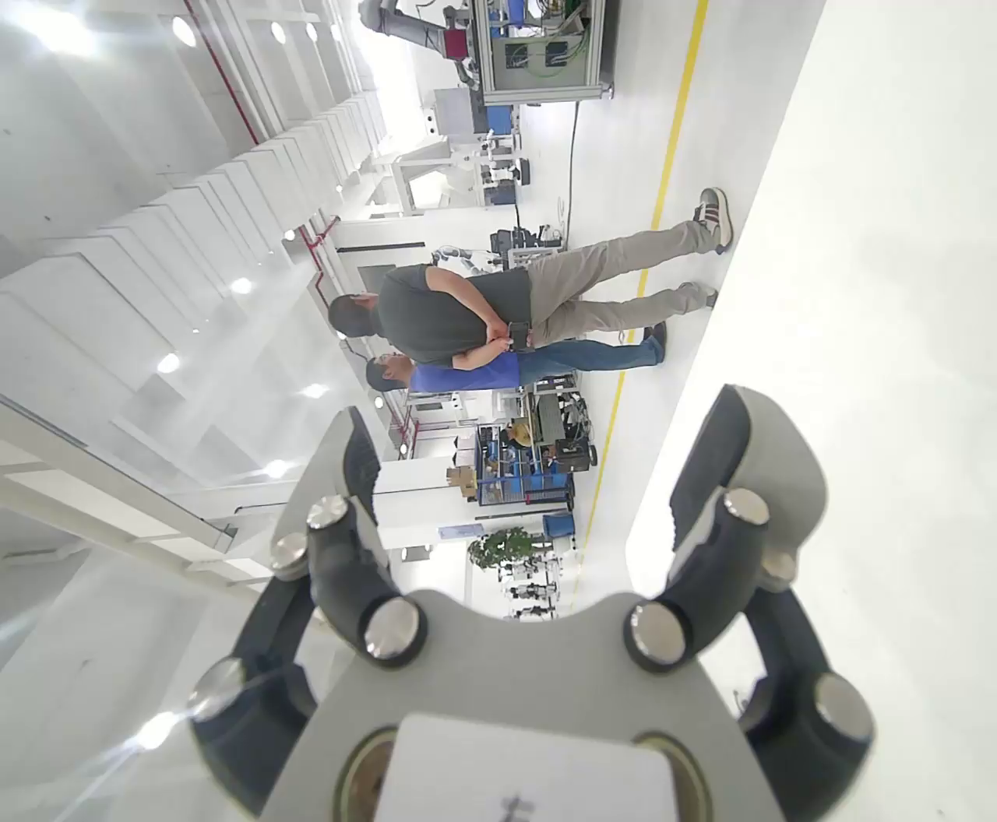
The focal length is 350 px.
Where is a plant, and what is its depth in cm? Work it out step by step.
Location: (503, 546)
Edges: (469, 557), (533, 537)
Span in the image = sqrt((533 - 469)^2 + (557 - 537)^2) = 67 px
Actual span: about 114.7 cm
Distance from the camera = focal length * actual span / span in the image = 350 * 114.7 / 67 = 599.2 cm
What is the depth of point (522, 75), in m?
2.44
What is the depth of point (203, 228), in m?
2.55
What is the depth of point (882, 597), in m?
0.26
